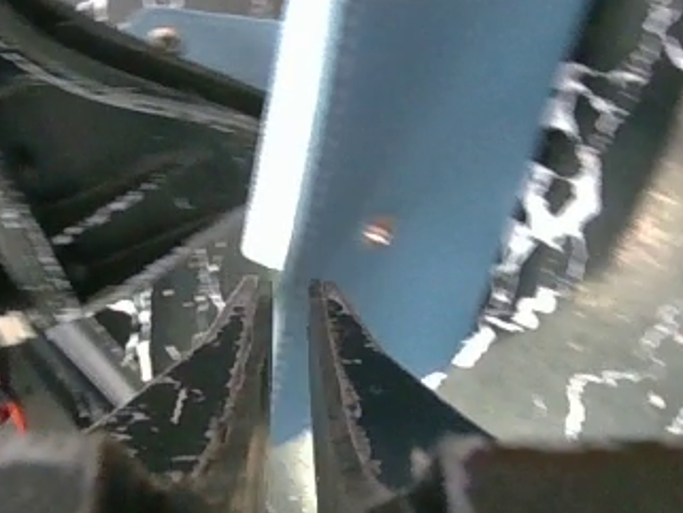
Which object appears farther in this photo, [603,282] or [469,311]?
[469,311]

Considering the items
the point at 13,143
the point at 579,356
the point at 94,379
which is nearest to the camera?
the point at 13,143

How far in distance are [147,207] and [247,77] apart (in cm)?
5.0

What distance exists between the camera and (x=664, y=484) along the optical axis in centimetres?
3.5

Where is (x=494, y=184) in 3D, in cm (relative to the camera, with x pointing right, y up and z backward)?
(3.6, 1.7, -19.7)

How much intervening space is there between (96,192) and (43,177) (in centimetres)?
1.4

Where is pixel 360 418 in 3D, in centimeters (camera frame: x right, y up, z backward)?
(0.2, -1.6, -8.7)

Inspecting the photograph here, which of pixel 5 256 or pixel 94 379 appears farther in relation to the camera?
pixel 94 379

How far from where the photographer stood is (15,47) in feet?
0.57

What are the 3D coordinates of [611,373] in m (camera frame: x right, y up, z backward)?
(0.065, -0.028, -0.205)

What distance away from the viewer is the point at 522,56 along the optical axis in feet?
0.58

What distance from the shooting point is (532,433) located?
22.6 cm

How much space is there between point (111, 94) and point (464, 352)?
117 millimetres

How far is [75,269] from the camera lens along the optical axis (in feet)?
0.68

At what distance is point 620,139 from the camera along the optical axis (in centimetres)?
18.7

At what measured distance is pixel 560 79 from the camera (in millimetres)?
193

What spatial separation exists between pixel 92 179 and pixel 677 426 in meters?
0.15

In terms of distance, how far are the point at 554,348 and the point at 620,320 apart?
0.02 metres

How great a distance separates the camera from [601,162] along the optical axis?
7.55 inches

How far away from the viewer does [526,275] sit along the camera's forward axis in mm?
214

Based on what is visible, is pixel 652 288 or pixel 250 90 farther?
pixel 250 90

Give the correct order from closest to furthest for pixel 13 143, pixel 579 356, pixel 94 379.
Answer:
pixel 13 143, pixel 579 356, pixel 94 379

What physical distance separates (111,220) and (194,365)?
0.12 m
